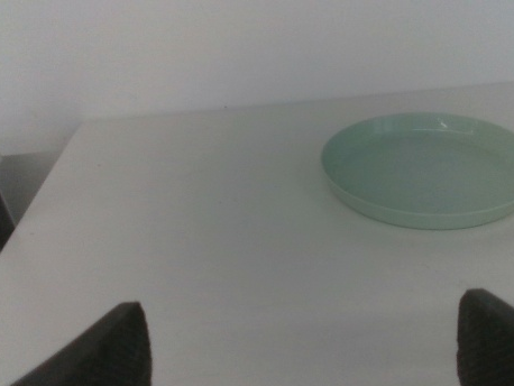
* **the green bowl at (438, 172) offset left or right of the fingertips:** Right by 13.0 cm.
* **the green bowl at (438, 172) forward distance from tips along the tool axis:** 33.9 cm.
